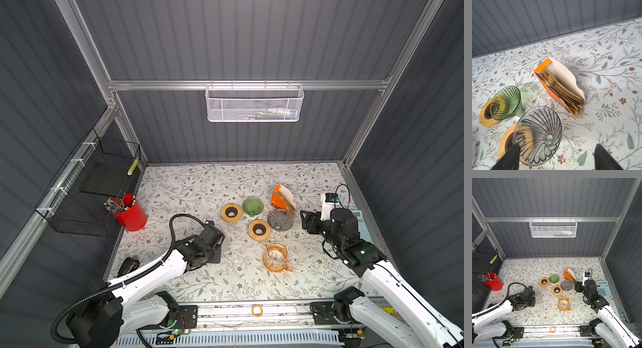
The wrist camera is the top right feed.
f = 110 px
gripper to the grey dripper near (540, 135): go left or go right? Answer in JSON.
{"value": "left"}
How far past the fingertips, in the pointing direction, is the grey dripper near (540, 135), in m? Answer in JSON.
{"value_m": 0.141}
